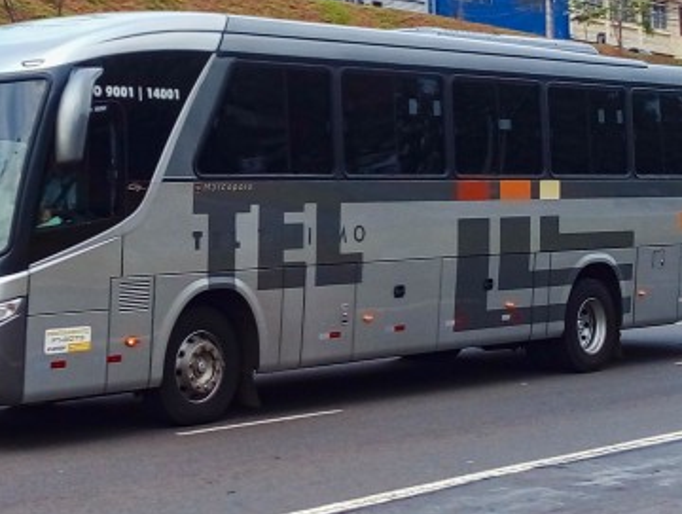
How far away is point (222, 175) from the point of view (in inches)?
510

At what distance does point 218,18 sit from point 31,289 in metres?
3.14

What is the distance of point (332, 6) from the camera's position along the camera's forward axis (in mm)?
37836

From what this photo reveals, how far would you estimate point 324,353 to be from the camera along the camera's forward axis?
14037 mm

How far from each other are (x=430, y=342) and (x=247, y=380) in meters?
2.60

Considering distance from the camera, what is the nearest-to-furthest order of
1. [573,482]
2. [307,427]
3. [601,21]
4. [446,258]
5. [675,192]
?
1. [573,482]
2. [307,427]
3. [446,258]
4. [675,192]
5. [601,21]

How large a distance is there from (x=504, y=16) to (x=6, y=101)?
163 ft

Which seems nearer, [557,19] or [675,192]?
[675,192]

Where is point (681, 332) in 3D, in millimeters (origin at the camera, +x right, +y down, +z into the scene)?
(5060, 1128, 22856)

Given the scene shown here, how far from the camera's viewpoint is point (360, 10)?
39.4 m

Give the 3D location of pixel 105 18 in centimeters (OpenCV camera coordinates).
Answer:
(-196, -199, 1247)

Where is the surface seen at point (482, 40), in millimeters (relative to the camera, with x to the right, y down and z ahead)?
(1509, -2314, 16276)

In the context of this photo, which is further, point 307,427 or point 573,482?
point 307,427

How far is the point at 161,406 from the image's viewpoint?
12.7 m

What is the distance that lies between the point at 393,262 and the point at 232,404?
2090mm

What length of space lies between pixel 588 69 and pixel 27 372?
337 inches

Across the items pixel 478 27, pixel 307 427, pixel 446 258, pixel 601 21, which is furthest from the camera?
pixel 601 21

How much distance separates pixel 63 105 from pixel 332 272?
3609 mm

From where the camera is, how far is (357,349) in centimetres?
1441

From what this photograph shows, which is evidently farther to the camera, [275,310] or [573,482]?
[275,310]

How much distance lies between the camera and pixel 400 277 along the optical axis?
14.8 m

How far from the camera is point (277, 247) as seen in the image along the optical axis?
13458 mm

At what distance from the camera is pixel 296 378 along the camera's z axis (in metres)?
16.7
